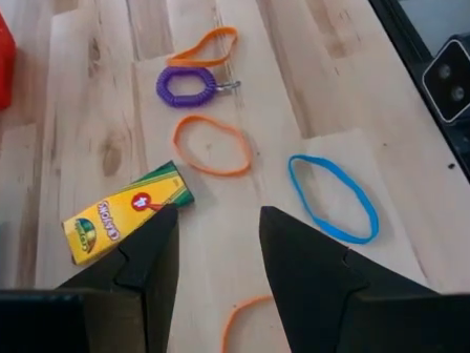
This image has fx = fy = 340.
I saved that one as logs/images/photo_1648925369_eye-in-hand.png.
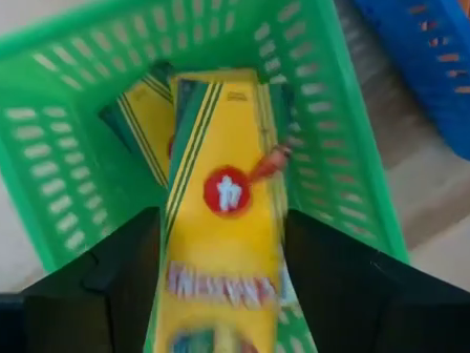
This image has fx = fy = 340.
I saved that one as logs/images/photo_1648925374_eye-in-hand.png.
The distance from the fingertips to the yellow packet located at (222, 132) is 3.3 centimeters.
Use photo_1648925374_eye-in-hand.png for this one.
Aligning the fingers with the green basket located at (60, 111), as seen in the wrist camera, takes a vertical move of 2.8 centimeters up.
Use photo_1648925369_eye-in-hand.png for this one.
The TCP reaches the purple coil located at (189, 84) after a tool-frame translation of 1.0 centimeters to the left, 2.0 centimeters up and 21.5 centimeters forward.
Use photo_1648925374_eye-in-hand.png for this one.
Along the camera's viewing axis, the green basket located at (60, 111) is 14.5 centimeters out.
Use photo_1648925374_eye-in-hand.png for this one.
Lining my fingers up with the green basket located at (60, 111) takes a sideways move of 6.5 centimeters to the left.
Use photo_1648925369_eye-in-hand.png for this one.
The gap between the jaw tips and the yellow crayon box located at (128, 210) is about 15.3 centimeters.
